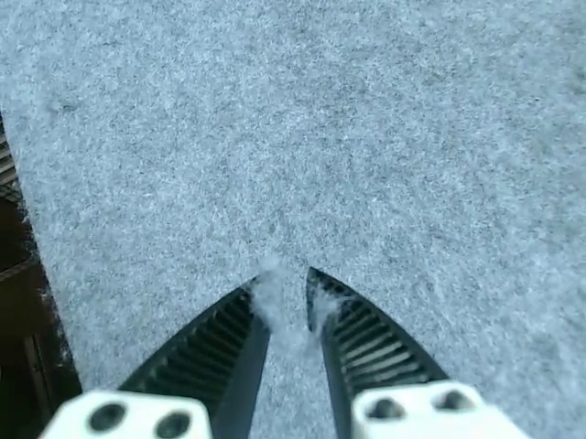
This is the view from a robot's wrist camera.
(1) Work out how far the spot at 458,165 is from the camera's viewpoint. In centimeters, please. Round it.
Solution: 19 cm from the camera.
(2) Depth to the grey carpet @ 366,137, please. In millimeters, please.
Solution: It's roughly 196 mm from the lens.
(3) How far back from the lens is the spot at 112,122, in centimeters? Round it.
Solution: Looks like 22 cm.
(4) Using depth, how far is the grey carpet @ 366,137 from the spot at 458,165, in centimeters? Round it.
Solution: The distance is about 4 cm.
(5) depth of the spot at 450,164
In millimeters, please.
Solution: That's 186 mm.
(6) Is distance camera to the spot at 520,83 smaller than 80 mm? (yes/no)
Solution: No
